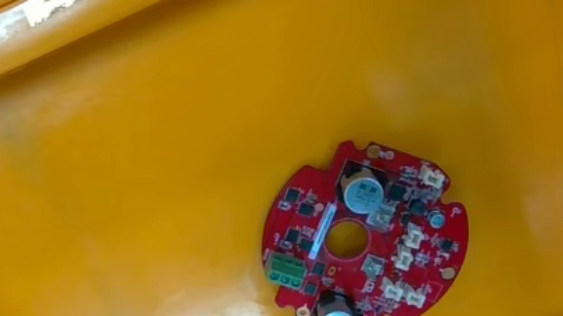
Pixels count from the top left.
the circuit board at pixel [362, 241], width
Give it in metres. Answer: about 0.090 metres
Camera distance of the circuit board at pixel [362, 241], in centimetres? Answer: about 24.7 centimetres
